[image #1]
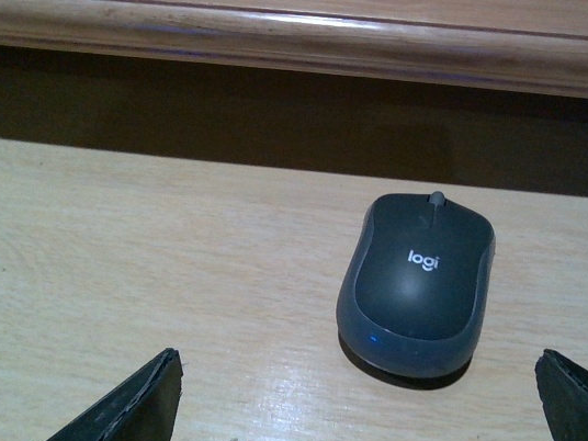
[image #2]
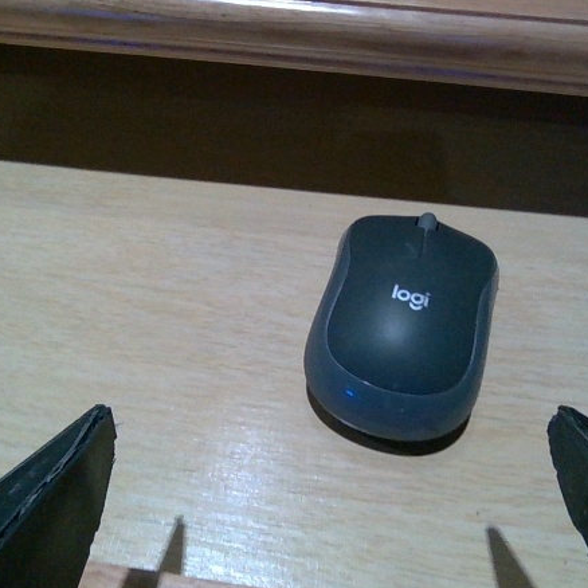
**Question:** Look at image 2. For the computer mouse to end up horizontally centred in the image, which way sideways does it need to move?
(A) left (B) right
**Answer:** (A) left

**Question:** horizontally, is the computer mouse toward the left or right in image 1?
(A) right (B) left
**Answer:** (A) right

